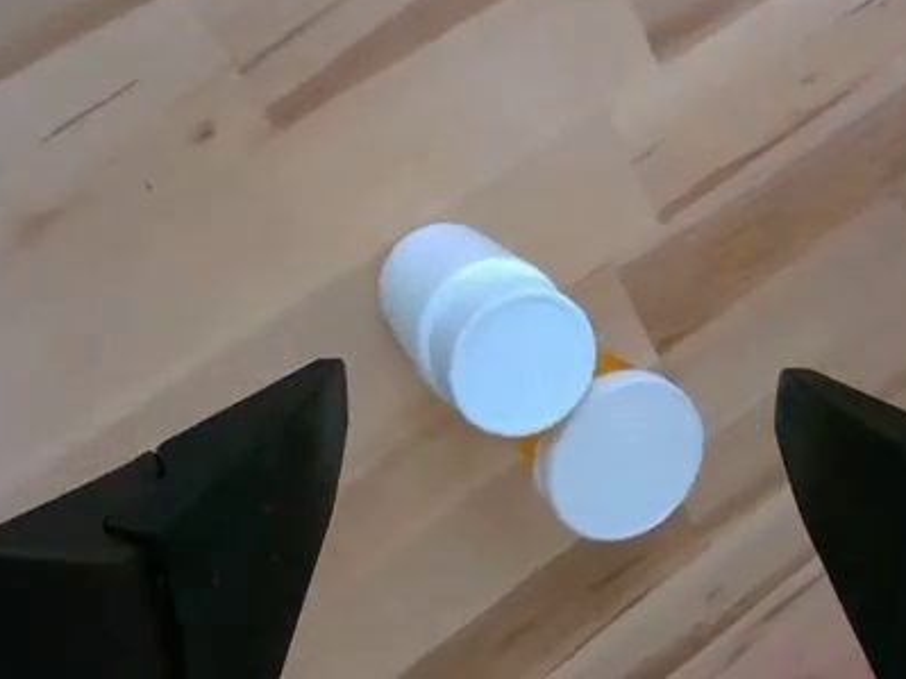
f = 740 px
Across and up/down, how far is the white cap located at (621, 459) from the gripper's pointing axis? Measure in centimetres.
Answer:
1.9cm to the right and 5.2cm down
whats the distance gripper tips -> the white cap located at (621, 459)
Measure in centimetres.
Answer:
8.5cm
